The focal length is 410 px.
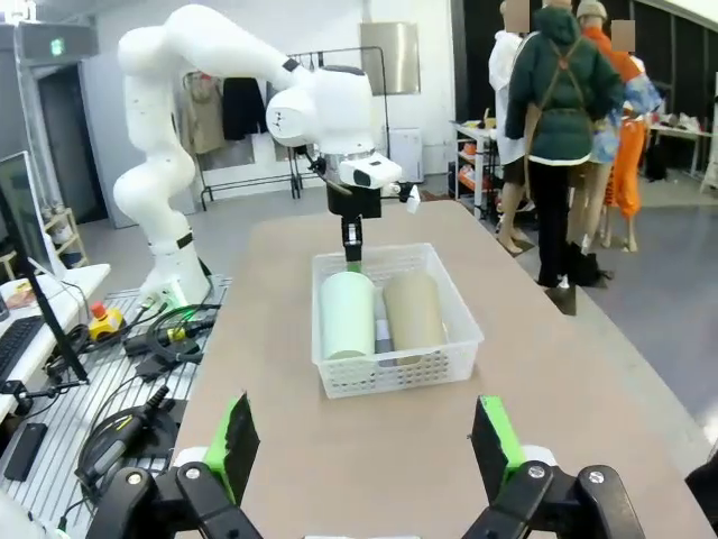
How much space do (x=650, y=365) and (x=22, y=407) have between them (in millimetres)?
2296

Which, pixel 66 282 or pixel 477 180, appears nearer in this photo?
pixel 66 282

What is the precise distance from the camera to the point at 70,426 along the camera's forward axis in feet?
2.110

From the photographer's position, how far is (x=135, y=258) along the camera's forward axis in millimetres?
2995

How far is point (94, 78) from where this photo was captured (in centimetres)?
296.3

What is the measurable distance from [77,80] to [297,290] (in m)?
4.936

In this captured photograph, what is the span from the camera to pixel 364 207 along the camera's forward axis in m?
0.612

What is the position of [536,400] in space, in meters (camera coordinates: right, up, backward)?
(0.222, -0.153, -0.476)

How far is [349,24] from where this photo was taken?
3384 millimetres

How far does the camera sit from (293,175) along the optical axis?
3.930 m

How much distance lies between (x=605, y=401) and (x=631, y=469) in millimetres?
113

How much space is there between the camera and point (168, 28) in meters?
0.601

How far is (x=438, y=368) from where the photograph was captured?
504 millimetres

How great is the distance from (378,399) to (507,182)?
218.4 centimetres

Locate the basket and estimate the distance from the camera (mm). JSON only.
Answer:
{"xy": [393, 376], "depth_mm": 503}

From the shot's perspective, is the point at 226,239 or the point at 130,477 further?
the point at 226,239

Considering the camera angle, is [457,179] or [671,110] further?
[671,110]

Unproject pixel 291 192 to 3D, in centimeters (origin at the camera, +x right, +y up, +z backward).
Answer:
(-72.8, 88.6, -398.1)
